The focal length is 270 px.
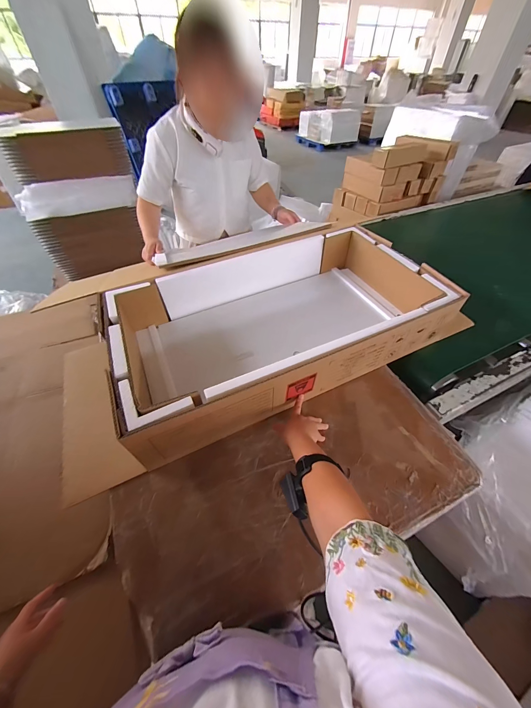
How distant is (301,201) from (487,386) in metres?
2.028

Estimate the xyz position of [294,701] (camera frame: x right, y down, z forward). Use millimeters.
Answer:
(20, 240, 184)

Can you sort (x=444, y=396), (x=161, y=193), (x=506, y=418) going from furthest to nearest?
1. (x=161, y=193)
2. (x=506, y=418)
3. (x=444, y=396)

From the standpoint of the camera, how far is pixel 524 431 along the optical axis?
84.7 cm

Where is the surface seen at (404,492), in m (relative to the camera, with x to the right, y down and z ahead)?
(0.297, 0.295, 0.567)

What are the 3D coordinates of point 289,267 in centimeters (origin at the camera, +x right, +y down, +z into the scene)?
(9.0, -32.1, 98.6)

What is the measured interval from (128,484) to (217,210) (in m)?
1.078

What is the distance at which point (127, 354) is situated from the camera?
0.595 metres

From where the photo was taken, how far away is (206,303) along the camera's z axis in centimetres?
92.6

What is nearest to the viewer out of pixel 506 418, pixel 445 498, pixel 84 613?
pixel 84 613

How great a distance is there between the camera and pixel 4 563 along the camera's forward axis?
22.16 inches

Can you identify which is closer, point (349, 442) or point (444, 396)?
point (349, 442)

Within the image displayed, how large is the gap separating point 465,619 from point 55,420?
1.606 m

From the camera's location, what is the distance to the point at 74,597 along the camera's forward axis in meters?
0.484

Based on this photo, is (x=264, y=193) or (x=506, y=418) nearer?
(x=506, y=418)

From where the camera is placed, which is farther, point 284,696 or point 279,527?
point 279,527

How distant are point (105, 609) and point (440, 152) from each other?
8.548 ft

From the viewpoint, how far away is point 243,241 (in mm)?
1245

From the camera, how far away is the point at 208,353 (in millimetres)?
803

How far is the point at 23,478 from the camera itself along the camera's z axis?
69.0 cm

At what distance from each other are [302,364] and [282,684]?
1.418 feet

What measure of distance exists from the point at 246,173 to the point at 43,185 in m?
1.443

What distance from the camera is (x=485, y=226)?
1988 mm
